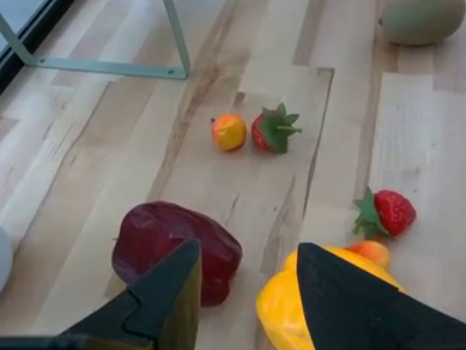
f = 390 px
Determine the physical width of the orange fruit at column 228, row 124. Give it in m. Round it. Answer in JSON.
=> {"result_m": 0.03}
